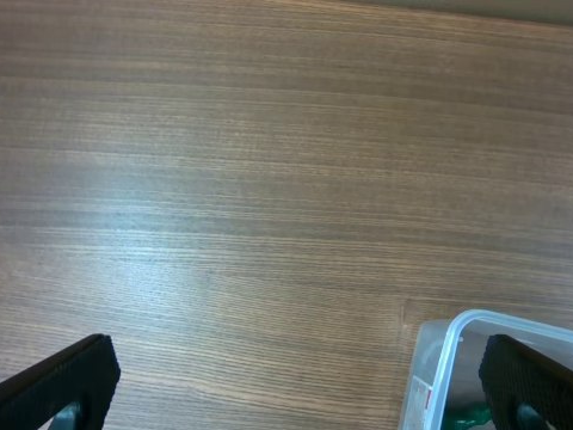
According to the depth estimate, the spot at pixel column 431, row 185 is 0.344 m from the camera.
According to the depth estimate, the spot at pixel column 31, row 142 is 0.374 m from the camera.
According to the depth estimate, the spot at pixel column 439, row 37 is 0.378 m from the camera.
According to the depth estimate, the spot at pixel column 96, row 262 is 0.344 m from the camera.
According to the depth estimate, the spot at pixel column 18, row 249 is 0.350 m from the camera.
